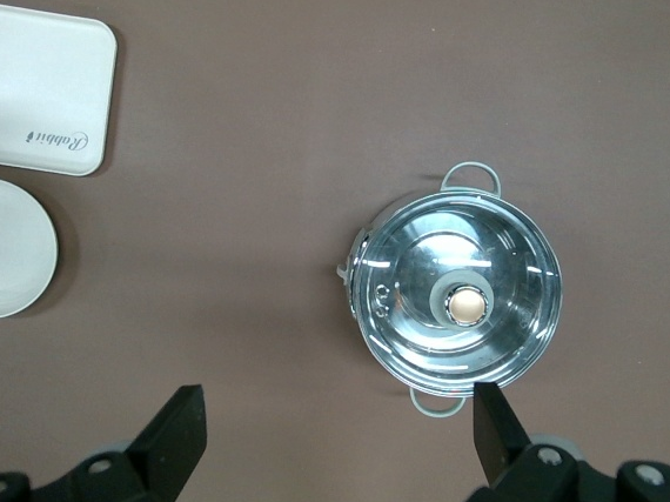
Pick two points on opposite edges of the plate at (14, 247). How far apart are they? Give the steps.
Actual size ≈ 16.9 cm
Edge pixels: (24, 191), (24, 309)
Size in pixels = 309 - 191 = 118 px
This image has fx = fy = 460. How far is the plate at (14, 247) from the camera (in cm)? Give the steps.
Distance = focal length × actual size / size in pixels = 460 × 16.9 / 118 = 65.9 cm
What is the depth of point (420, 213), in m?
0.577
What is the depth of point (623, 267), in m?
0.661
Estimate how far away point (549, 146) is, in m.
0.651
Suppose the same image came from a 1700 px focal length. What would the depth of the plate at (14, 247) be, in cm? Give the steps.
Distance = focal length × actual size / size in pixels = 1700 × 16.9 / 118 = 243.5 cm
